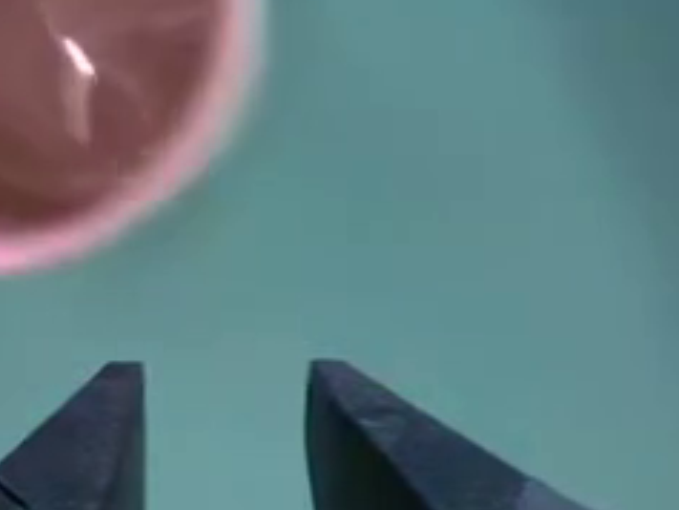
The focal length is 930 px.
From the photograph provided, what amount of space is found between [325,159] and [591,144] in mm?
66

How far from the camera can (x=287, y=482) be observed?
10.30 inches

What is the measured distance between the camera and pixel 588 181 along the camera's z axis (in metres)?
0.253

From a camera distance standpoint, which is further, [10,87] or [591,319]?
[591,319]

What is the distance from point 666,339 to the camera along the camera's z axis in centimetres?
26.0

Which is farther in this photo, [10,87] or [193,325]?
[193,325]

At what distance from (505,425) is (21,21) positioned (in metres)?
0.165

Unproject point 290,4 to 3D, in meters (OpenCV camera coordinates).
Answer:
(-0.013, -0.064, 0.241)

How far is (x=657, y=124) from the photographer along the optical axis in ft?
0.825

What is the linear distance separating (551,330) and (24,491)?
0.205m

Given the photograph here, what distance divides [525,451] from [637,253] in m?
0.059

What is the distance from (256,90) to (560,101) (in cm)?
7.6

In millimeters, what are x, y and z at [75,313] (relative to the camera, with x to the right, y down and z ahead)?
(-73, 16, 251)

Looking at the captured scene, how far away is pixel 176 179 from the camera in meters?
0.164

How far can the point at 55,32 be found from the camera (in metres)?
0.228

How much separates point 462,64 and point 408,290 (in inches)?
2.35

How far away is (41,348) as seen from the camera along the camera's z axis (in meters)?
0.252

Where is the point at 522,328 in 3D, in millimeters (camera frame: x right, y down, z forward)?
(46, 19, 258)

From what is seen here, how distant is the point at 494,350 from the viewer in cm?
25.8

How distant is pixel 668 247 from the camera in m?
0.257
